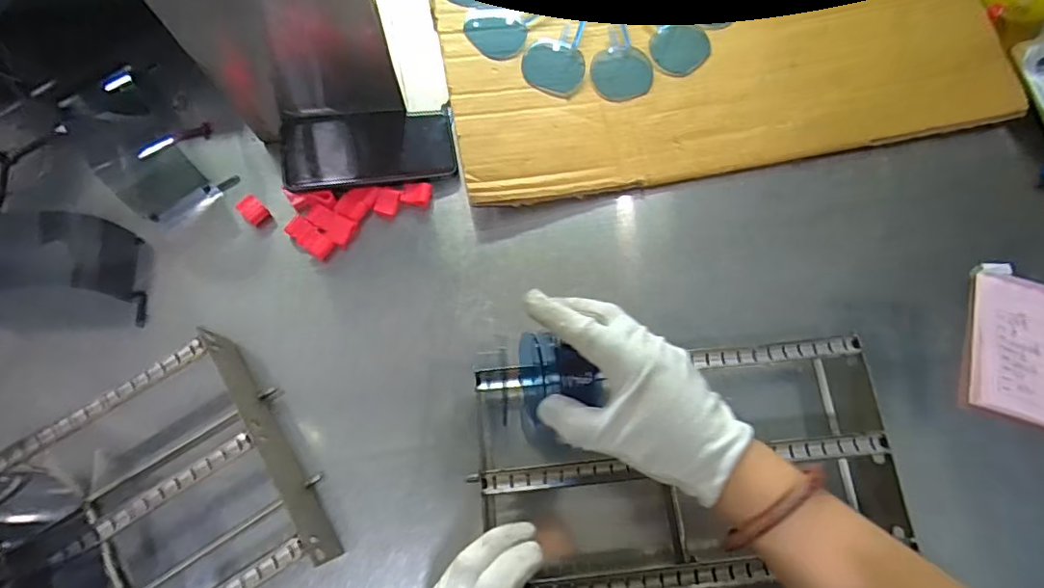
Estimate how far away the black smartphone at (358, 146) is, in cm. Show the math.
Edges: (280, 156), (455, 143)
Actual span across the line of sight ≈ 17.1 cm
Apparent span = √((455 - 280)² + (156 - 143)²) = 175 px
Focal length ≈ 550 px
Depth = focal length × actual span / apparent span = 550 × 17.1 / 175 = 53.7 cm
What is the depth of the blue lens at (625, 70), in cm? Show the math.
Edges: (589, 74), (654, 74)
Actual span across the line of sight ≈ 6.8 cm
Apparent span = 654 - 589 = 65 px
Depth = focal length × actual span / apparent span = 550 × 6.8 / 65 = 57.5 cm
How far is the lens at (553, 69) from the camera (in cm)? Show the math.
Edges: (521, 69), (585, 69)
Actual span across the line of sight ≈ 6.7 cm
Apparent span = 585 - 521 = 64 px
Depth = focal length × actual span / apparent span = 550 × 6.7 / 64 = 57.6 cm
